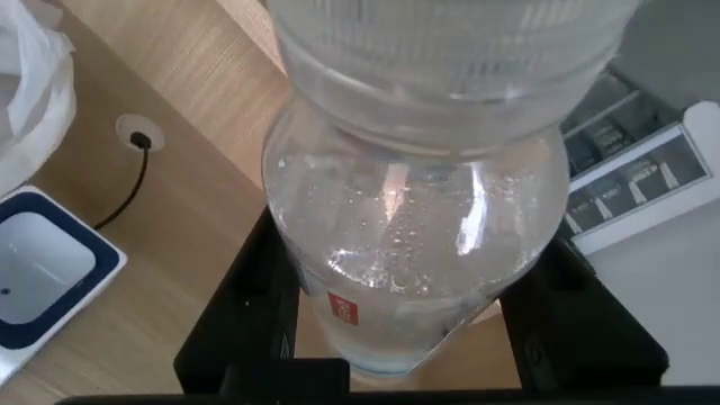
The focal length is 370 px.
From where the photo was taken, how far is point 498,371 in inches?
16.37

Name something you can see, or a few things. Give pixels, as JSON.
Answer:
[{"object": "clear water bottle", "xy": [416, 225]}]
